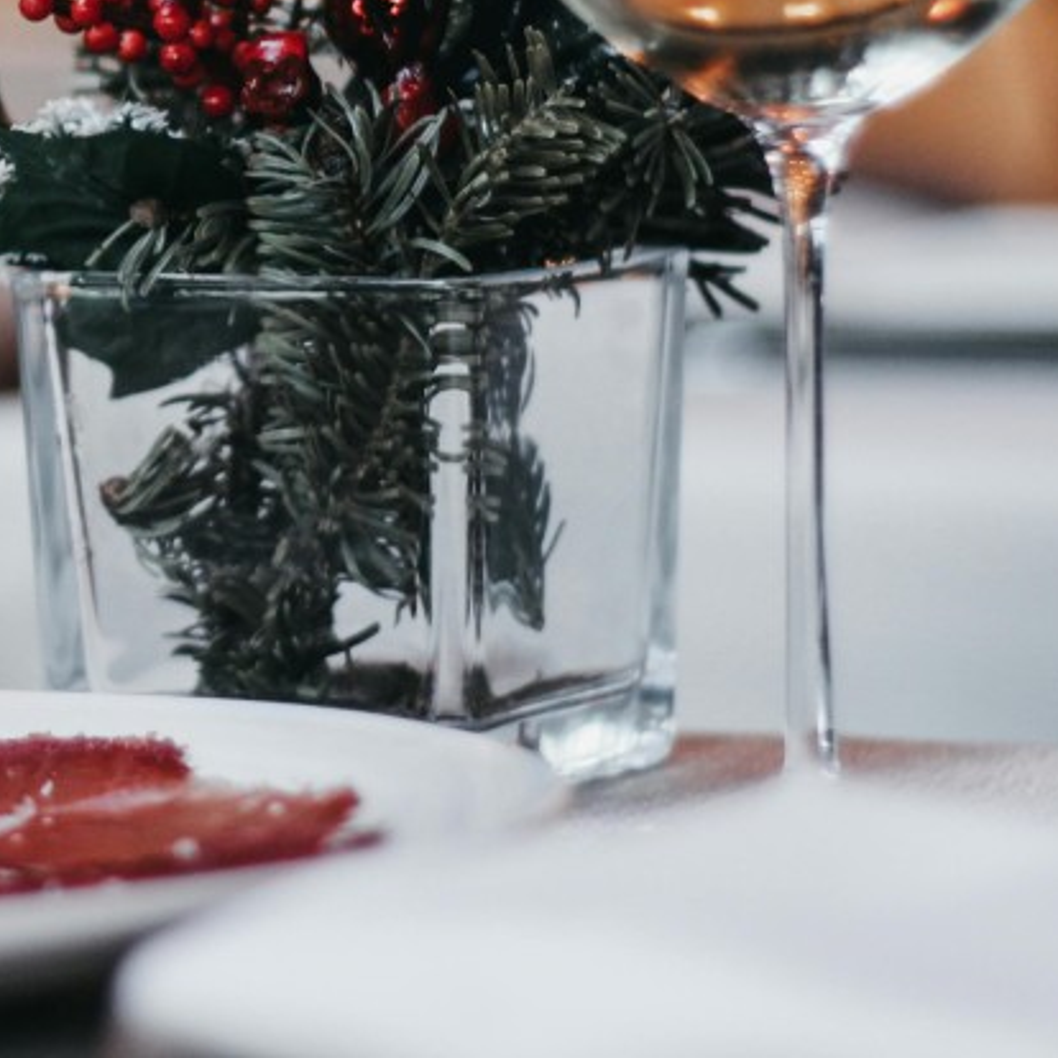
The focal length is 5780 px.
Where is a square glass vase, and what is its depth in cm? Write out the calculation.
Pixel: (371, 494)
Opposite edges: (34, 453), (678, 537)
Apparent span = √((678 - 34)² + (537 - 453)²) = 649 px
Physical span ≈ 10.3 cm
Depth = focal length × physical span / apparent span = 5780 × 10.3 / 649 = 91.7 cm
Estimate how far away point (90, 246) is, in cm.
91.1
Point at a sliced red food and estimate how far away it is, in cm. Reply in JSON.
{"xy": [24, 824], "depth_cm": 78.6}
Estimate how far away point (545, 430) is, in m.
0.916
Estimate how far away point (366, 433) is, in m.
0.905
